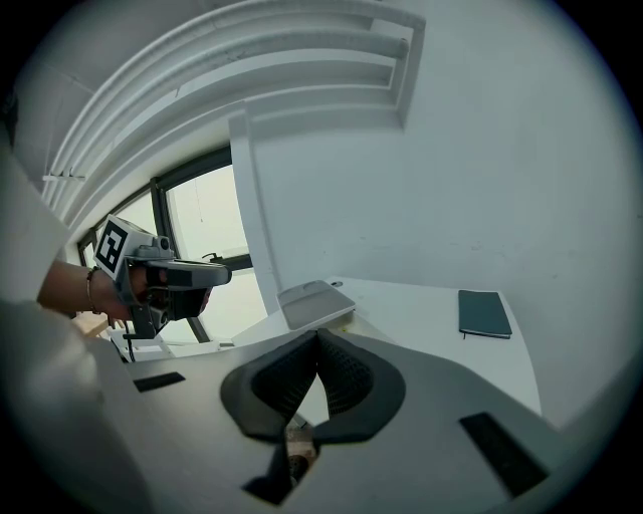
checking depth order, the spot at pixel (197,308) or the spot at pixel (377,293) nearer the camera?
the spot at pixel (197,308)
what's the real distance the spot at pixel (404,313) to the spot at pixel (459,249)
Around 0.458 m, point to point.
Judging by depth only, is the spot at pixel (382,271) nearer to the viewer than the spot at pixel (414,292)?
nope
Does the spot at pixel (404,313) fall at a range of less than 0.9 m from the camera?
yep
